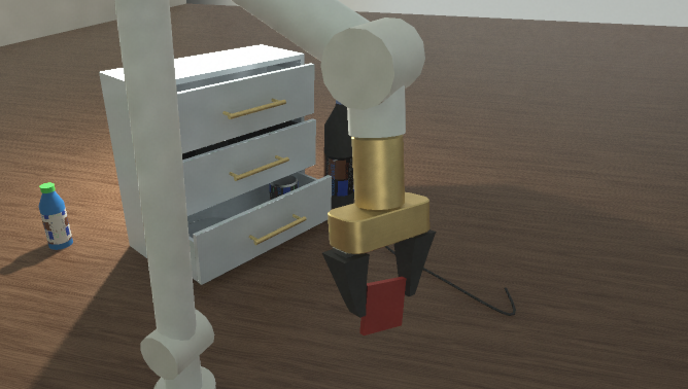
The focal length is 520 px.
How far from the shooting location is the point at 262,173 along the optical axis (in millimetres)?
1226

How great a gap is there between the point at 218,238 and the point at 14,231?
2.000 feet

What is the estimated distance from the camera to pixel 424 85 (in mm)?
2710

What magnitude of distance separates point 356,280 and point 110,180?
1302 millimetres

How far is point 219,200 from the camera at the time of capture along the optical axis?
115.2 centimetres

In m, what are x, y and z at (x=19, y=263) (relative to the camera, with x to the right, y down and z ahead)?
(-0.750, 0.160, 1.183)

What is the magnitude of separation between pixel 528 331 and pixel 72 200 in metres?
1.245

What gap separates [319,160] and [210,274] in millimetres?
752

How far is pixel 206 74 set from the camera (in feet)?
3.581

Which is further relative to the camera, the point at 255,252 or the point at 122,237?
the point at 122,237

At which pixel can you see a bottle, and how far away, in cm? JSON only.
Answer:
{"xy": [339, 156], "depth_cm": 140.1}

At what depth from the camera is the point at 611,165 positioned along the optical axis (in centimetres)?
181.4

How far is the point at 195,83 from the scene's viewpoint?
1207mm

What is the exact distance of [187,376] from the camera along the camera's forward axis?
798 millimetres

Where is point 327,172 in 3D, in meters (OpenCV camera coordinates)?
(-0.048, -0.061, 1.439)

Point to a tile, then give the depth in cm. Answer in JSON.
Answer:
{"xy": [383, 306], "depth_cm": 57.3}

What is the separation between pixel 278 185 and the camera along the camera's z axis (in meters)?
1.311

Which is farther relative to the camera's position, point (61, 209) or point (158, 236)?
point (61, 209)
